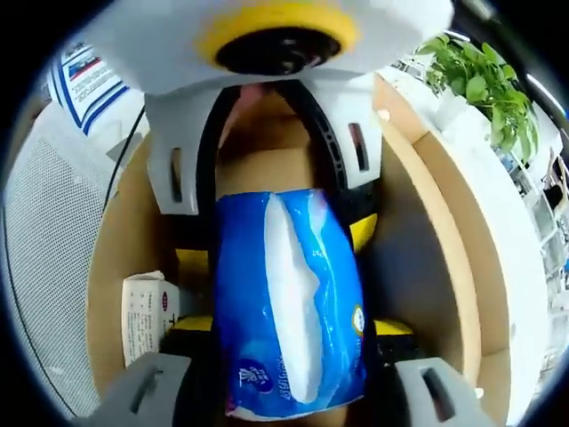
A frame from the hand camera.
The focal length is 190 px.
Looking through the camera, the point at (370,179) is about 9.3 centimetres away.
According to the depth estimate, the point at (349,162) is 8.6 centimetres from the camera.
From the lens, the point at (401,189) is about 8.5 centimetres away.
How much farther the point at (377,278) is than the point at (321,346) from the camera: 4.5 centimetres.
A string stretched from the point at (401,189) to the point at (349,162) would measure 3.1 centimetres.
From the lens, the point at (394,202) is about 9.3 centimetres away.
